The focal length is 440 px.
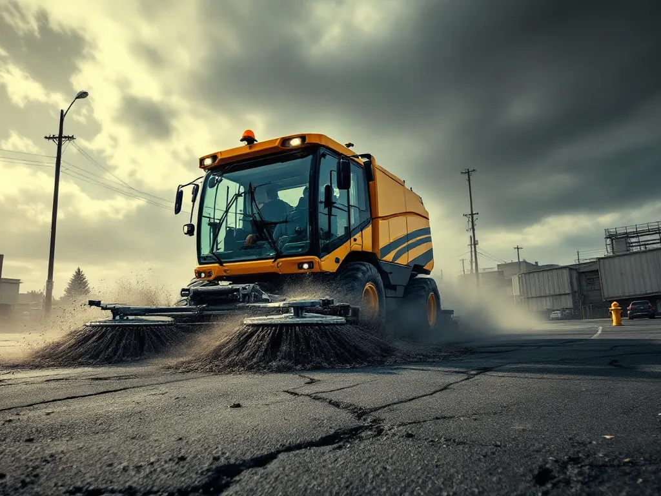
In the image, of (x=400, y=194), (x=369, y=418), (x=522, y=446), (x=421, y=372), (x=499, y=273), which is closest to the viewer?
(x=522, y=446)

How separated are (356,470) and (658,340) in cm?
849

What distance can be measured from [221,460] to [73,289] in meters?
77.6

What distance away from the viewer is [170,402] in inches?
103

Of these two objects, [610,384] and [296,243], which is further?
[296,243]

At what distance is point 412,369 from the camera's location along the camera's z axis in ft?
13.9

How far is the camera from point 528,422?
2.11m

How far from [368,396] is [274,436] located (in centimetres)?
106

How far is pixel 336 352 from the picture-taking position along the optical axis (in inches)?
182

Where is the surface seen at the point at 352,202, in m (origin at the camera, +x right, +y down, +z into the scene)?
(0.35, -0.74, 7.18)

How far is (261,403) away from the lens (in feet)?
8.35

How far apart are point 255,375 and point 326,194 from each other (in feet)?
10.7

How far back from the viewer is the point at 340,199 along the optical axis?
6.82m

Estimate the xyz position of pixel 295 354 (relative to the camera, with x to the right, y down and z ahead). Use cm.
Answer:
(-36, 107, 443)

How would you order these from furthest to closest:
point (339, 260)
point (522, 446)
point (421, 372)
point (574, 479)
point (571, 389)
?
point (339, 260) > point (421, 372) > point (571, 389) > point (522, 446) > point (574, 479)

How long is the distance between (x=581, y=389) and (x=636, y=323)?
19131mm

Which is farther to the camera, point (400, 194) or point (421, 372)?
point (400, 194)

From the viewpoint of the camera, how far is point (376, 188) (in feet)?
25.6

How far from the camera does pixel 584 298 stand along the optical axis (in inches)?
1674

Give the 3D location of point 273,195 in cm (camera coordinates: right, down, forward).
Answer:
(-90, -82, 680)

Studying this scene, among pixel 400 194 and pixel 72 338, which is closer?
pixel 72 338

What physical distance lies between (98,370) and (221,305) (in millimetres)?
1829

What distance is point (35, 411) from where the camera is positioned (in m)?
2.32
